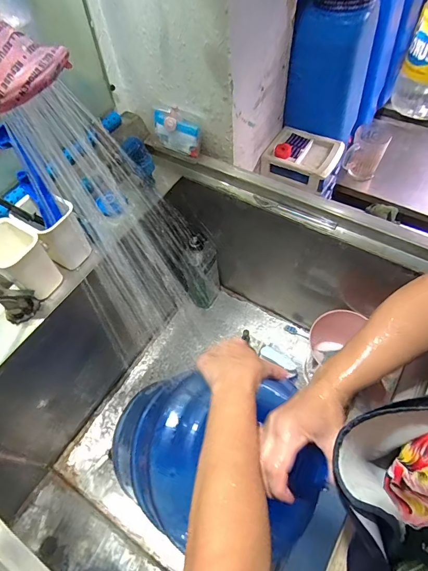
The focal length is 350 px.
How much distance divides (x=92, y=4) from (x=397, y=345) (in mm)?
716

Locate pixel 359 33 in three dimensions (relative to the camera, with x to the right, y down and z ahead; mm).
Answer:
(298, -515, 723)

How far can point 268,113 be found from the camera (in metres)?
0.771

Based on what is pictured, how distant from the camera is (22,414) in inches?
35.84

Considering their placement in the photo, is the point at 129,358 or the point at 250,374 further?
the point at 129,358

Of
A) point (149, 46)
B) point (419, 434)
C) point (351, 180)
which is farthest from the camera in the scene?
point (351, 180)

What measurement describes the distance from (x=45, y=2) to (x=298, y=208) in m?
0.633

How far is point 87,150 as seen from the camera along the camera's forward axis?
608 millimetres

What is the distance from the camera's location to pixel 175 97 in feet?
2.206

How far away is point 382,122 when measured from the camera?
1108 millimetres

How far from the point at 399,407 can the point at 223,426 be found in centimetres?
17.4

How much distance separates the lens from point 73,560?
73.4 centimetres

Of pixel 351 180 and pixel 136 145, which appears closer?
pixel 136 145

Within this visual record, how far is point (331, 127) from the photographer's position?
92.1 centimetres

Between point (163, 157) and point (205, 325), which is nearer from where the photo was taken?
point (163, 157)

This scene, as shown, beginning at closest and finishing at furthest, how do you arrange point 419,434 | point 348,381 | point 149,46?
point 419,434 < point 348,381 < point 149,46

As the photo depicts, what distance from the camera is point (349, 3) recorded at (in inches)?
26.01

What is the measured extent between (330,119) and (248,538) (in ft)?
3.022

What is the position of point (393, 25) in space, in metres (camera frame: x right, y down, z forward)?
(0.444, -0.644, 0.876)

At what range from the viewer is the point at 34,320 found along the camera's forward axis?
22.58 inches

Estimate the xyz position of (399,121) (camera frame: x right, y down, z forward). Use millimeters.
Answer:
(578, -512, 1105)

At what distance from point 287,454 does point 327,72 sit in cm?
80.2

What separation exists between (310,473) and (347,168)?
0.812 m
